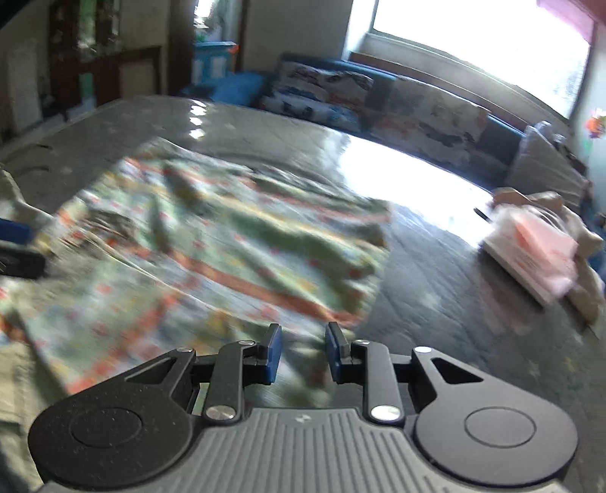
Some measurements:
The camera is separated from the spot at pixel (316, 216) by 277mm.
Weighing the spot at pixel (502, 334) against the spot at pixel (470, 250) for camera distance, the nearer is the spot at pixel (502, 334).
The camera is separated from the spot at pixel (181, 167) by 307mm.
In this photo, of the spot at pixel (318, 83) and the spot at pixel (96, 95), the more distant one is the spot at pixel (96, 95).
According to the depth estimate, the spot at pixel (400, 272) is 239mm from the camera.
